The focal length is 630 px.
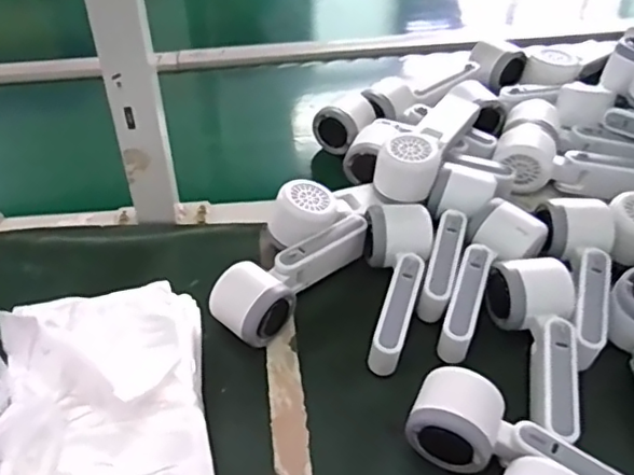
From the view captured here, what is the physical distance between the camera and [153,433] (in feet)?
1.42

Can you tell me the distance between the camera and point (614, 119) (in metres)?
0.70

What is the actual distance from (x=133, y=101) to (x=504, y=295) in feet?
1.18

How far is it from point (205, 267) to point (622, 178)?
0.42 metres

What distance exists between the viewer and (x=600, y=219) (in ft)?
1.97

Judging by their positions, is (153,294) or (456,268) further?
(456,268)

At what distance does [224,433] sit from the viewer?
1.616 feet

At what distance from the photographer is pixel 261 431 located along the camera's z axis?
497 millimetres

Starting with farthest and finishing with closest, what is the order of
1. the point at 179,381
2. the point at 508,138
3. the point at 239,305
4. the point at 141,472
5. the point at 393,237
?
the point at 508,138, the point at 393,237, the point at 239,305, the point at 179,381, the point at 141,472

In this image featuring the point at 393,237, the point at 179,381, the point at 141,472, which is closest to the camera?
the point at 141,472

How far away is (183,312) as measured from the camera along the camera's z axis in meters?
0.52

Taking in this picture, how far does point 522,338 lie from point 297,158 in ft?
1.56

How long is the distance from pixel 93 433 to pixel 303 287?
22.6 centimetres

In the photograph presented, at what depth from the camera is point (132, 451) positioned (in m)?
0.42

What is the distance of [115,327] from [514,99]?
1.705ft

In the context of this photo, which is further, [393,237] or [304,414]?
[393,237]

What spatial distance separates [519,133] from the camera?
2.263 feet

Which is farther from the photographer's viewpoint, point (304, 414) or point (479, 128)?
point (479, 128)

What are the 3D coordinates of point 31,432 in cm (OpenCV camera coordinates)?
(-19.1, 13.1, 40.6)

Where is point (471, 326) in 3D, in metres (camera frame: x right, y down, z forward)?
(0.120, 0.070, 0.524)

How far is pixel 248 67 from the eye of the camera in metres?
0.91

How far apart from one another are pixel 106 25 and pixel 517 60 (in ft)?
1.75

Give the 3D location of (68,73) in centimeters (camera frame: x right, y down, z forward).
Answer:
(-38.2, -25.2, 92.3)
